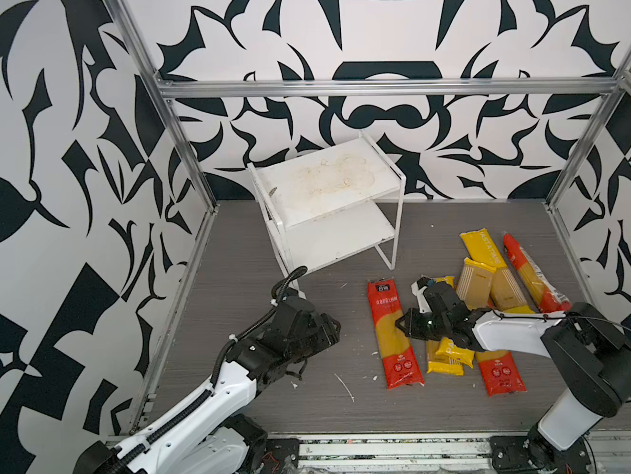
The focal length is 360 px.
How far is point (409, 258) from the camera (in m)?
1.101
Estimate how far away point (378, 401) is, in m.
0.837
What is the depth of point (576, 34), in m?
0.874
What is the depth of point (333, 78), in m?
0.959
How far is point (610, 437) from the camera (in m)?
0.789
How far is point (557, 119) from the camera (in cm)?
104.5
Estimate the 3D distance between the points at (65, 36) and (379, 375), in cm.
94.7
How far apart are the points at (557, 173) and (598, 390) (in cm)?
92.3
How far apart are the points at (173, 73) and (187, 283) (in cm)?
58.8
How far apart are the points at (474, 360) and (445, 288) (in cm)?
24.3
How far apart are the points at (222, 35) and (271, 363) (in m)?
0.774
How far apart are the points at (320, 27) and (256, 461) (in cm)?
93.6
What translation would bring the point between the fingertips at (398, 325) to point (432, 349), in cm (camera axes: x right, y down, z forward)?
7.8, 4.7, -4.8
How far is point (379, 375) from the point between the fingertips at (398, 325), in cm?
13.6
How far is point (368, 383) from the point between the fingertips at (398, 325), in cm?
16.0
